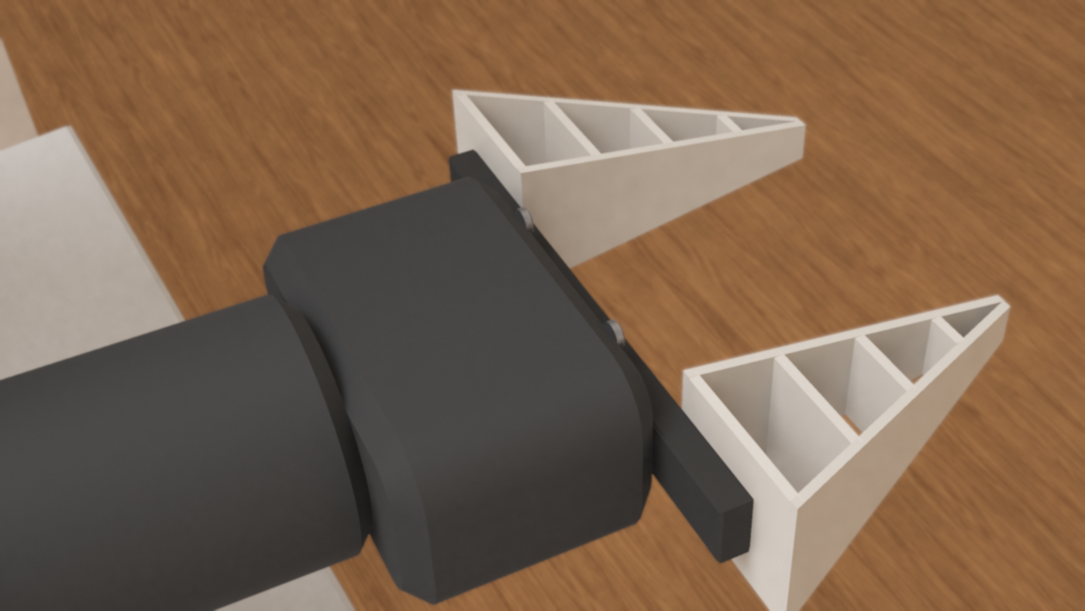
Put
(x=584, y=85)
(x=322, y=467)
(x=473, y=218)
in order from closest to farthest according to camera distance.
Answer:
(x=322, y=467)
(x=473, y=218)
(x=584, y=85)

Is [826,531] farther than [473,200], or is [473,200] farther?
[473,200]

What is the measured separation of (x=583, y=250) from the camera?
290 millimetres

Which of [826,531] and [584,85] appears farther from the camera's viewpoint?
[584,85]

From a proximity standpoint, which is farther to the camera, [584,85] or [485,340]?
[584,85]

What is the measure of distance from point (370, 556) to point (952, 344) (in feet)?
4.17

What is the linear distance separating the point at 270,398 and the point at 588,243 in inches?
3.49

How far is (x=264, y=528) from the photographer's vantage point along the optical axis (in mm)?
221

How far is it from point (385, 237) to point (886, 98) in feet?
5.74

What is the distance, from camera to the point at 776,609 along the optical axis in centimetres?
22.6

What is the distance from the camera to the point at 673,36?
2.02 meters

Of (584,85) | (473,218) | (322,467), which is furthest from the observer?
(584,85)

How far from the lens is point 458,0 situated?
210.2cm

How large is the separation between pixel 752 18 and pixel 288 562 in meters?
1.90

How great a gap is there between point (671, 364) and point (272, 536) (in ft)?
4.63

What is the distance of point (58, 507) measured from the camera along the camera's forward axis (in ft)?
0.69

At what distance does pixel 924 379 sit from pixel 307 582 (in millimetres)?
201

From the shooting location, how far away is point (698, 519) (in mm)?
227

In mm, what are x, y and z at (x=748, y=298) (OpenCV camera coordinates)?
(234, -7, 1685)

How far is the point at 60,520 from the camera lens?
0.21 metres

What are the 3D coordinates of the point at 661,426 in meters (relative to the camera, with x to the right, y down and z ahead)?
(0.019, 0.019, 0.232)

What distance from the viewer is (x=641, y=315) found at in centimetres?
167.4

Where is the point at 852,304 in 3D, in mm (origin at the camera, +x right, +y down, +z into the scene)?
(349, -1, 1672)
